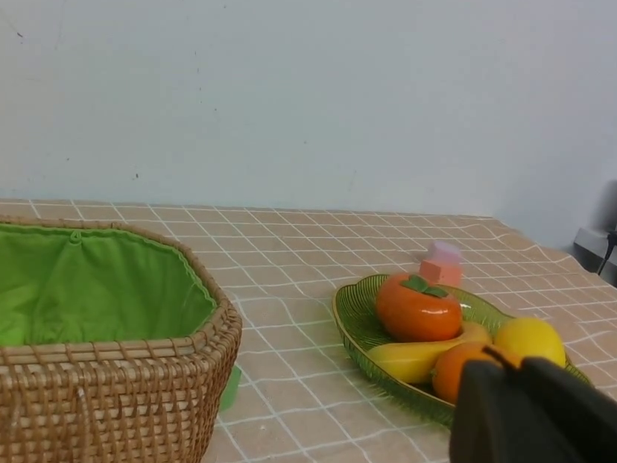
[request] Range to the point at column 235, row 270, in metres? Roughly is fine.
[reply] I'd estimate 0.75 m.
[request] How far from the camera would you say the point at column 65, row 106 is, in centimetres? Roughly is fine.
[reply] I'd estimate 73 cm.
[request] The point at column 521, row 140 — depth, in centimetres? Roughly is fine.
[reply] 119 cm from the camera.
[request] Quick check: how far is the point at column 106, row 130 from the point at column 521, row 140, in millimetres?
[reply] approx 734 mm
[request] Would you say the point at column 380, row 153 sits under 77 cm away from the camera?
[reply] no
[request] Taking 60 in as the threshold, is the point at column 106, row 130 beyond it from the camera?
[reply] no
